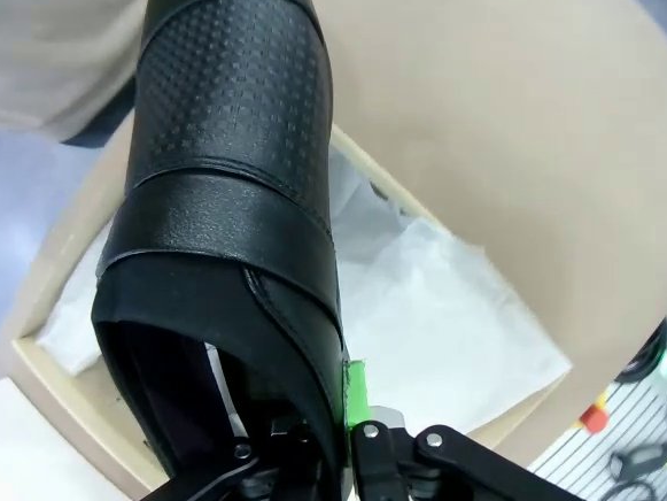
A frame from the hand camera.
Is the camera more than 18 centimetres away from pixel (467, 167)? (Y/N) Y
How far away from the viewer does pixel (451, 323) sit? (Unit: cm) 29 centimetres
Estimate the distance between the camera and pixel (474, 191). (Unit: cm) 38 centimetres
Pick the farther one: pixel (144, 411) or pixel (483, 228). pixel (483, 228)
Which lies at a shorter distance from the camera: pixel (253, 270) or pixel (351, 54)? pixel (253, 270)
Could you tell me how far apart pixel (253, 270) and pixel (467, 167) really are? (Unit: cm) 34 centimetres
